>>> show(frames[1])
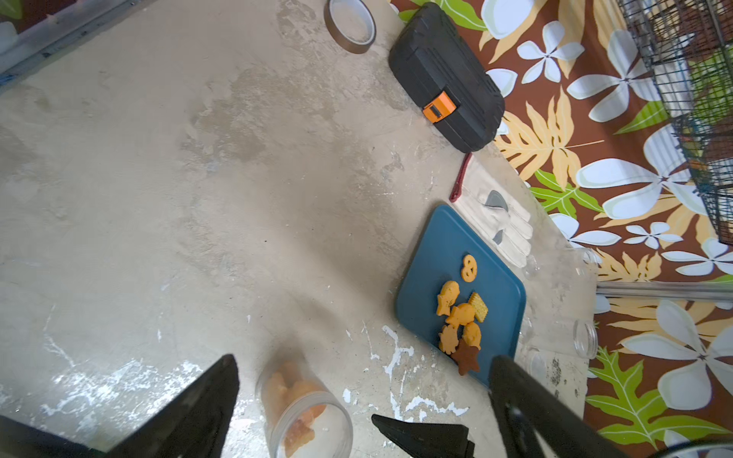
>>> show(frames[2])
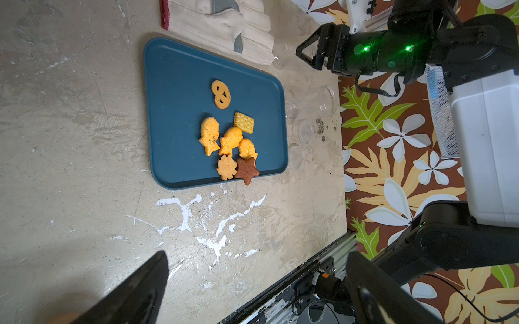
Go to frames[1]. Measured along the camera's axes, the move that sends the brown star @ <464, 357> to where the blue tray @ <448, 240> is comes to 0.009 meters to the left, 0.178 meters up and 0.051 meters forward.
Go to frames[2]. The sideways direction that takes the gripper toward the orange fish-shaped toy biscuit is left.
